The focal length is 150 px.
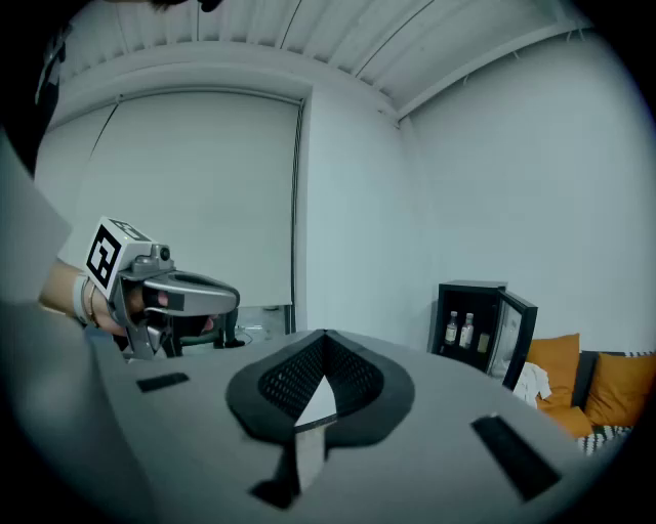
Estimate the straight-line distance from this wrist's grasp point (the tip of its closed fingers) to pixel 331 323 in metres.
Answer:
0.81

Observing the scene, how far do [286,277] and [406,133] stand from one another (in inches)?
71.52

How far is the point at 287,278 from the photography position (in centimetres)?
95.4

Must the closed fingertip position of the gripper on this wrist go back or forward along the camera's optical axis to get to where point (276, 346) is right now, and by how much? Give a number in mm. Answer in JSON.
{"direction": "back", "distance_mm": 27}

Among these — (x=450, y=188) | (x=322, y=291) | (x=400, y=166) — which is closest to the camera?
(x=322, y=291)

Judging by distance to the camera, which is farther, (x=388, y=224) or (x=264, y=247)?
(x=388, y=224)

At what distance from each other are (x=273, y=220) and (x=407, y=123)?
5.599ft

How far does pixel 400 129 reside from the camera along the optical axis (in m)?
1.32

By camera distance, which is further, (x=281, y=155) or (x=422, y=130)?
(x=422, y=130)

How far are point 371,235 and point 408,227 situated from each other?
457 mm

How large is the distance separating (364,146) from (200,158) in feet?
3.82

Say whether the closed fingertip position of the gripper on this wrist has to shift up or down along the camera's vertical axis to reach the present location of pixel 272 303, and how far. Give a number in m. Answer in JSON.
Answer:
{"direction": "down", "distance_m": 0.238}

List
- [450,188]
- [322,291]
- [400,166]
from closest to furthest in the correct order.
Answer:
[322,291] → [450,188] → [400,166]

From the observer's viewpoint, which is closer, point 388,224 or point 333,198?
point 333,198

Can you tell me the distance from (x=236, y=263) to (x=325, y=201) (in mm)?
631

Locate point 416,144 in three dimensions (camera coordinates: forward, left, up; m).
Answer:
(1.180, -0.866, 1.080)

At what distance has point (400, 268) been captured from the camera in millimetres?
1147

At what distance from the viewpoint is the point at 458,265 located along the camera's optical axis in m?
0.97

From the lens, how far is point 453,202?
0.99 m

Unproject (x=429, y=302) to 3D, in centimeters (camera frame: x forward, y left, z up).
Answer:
(110.4, -84.3, -37.8)

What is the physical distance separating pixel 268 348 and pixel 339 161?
3.613 feet

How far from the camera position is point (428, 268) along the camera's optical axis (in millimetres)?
1136

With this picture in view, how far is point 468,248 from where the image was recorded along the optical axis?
900 millimetres

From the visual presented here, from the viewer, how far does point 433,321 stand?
3.562ft

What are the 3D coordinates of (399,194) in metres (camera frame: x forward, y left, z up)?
(1.196, -0.613, 0.523)

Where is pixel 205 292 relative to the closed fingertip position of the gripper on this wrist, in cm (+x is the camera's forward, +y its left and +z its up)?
(2.8, 11.9, 1.6)

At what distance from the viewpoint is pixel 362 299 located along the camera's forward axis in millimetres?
957
